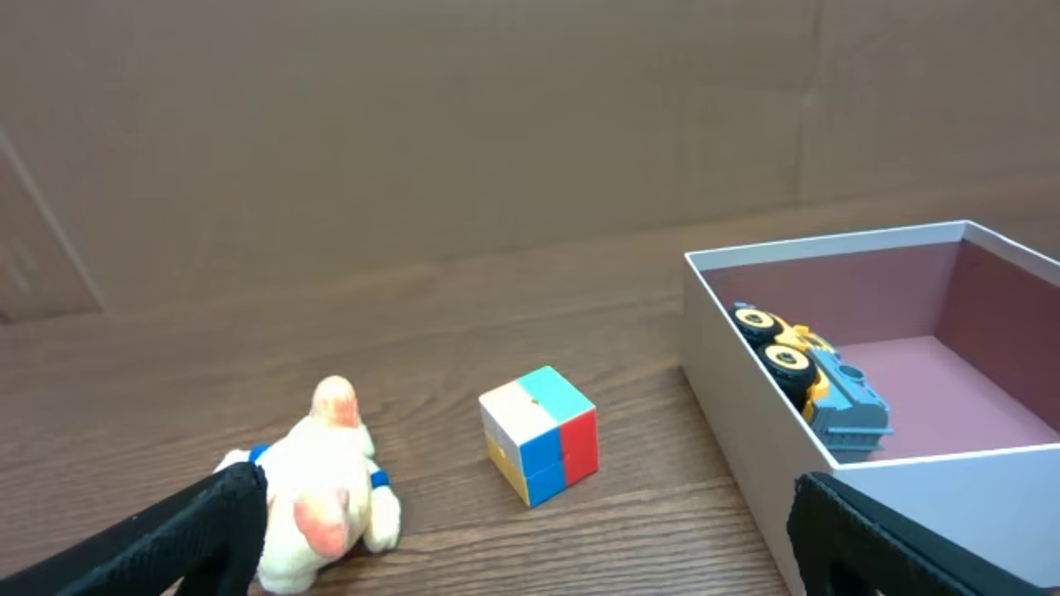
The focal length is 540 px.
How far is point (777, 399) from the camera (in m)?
0.230
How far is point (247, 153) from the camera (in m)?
0.530
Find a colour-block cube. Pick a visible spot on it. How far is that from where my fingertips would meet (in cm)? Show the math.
Where the fingertips would meet: pixel (525, 489), depth ≈ 9.5 cm
Colour-block cube: pixel (539, 414), depth ≈ 29.1 cm
Ahead = object depth - fingertip depth = 29.1 - 9.5 = 19.6 cm
Right of the fingertips ≈ 0.5 cm
Down from the fingertips ≈ 2.8 cm
Straight-line distance = √(ahead² + right² + down²) = √(19.6² + 0.5² + 2.8²) = 19.8 cm
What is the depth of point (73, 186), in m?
0.525
